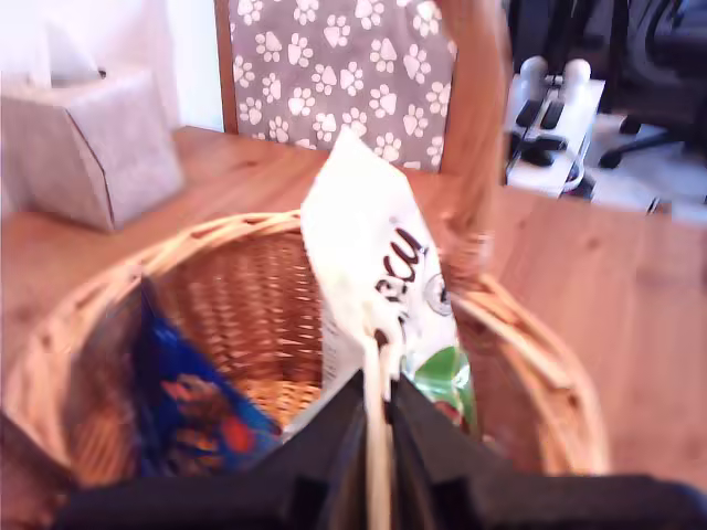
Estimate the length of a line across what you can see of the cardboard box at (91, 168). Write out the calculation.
Physical size: about 12.7 cm
Opposite edges: (77, 84), (102, 229)
Size in the image = sqrt((102 - 77)^2 + (229 - 84)^2) = 147 px
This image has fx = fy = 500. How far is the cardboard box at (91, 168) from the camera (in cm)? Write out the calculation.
Distance from the camera = focal length * physical size / size in the image = 500 * 12.7 / 147 = 43.2 cm
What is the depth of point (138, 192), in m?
0.476
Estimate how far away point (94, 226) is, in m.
0.474
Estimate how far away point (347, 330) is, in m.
0.123
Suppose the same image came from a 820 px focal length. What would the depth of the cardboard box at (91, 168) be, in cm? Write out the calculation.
Distance from the camera = focal length * physical size / size in the image = 820 * 12.7 / 147 = 70.8 cm
